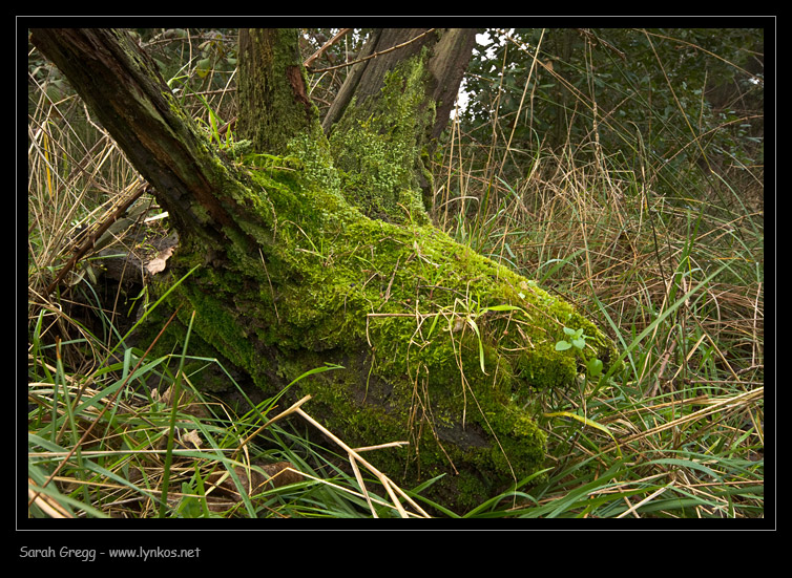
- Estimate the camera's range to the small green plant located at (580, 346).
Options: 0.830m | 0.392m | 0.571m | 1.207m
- 0.830m
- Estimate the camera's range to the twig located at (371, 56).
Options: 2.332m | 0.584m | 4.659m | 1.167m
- 1.167m
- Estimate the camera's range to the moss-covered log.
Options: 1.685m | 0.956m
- 0.956m
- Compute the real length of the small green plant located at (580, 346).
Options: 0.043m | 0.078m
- 0.078m
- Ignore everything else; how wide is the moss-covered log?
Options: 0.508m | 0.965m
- 0.508m
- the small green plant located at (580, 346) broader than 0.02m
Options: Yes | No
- Yes
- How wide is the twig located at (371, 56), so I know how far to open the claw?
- 0.006m.
